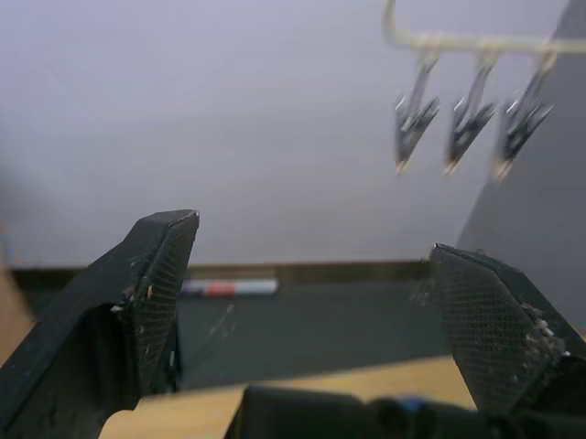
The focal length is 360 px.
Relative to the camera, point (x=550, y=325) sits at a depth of 66 millimetres.
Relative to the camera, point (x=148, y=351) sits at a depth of 70 millimetres.
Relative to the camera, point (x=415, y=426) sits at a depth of 51 millimetres.
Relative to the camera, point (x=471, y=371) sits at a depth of 81 millimetres.
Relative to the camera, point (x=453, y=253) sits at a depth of 98 millimetres.
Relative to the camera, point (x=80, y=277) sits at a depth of 67 millimetres.
